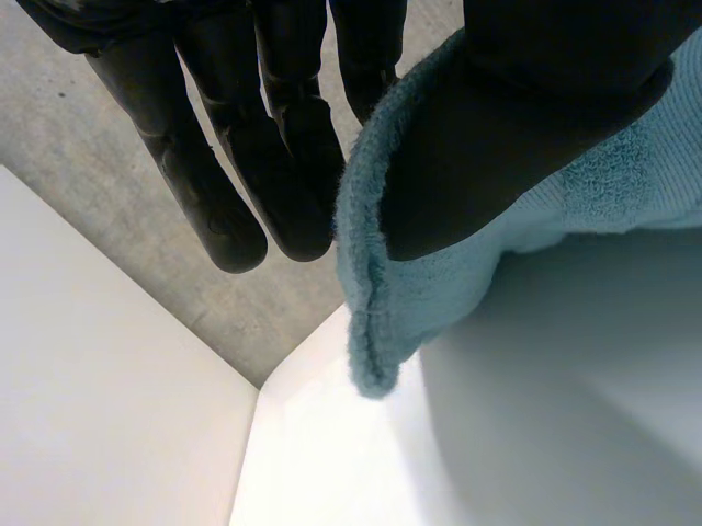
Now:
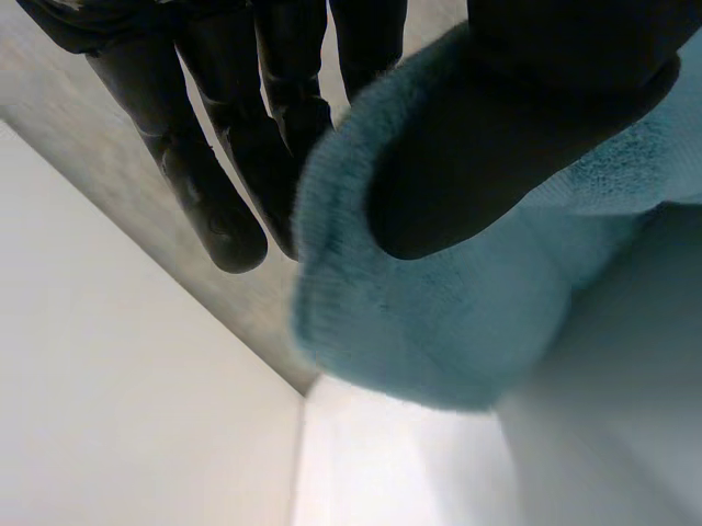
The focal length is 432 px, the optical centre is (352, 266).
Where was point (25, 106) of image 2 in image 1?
out of view
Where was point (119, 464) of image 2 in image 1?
[19, 461]
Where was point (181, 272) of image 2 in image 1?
[124, 257]
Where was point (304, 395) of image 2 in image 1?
[258, 387]
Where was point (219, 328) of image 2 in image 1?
[165, 317]
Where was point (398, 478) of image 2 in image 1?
[337, 468]
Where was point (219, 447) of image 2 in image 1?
[152, 441]
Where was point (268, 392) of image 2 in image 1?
[216, 384]
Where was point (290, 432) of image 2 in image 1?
[238, 425]
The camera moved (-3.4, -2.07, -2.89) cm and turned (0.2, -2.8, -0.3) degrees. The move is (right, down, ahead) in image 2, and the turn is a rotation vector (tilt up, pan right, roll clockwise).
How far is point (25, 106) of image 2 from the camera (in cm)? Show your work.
Match in image 1: out of view, so can't triangulate
Depth ≈ 59.4 cm
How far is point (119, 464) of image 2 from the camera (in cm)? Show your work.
Match in image 1: (19, 461)
Lens distortion: small
Corrected for the turn = (19, 461) rotated by (-0.2, 2.8, 0.3) degrees = (50, 454)
Shift in x = 50 − 119 = -69 px
Pixels from centre = 50 − 352 = -302 px
Depth = (focal length × move right − pixels from centre × move ahead) ÷ shift = (432 × (-3.4) − (-302) × (-2.89)) ÷ (-69) = (-1468.8 − 872.78) ÷ (-69) = -2341.58 ÷ (-69) = 33.9 cm
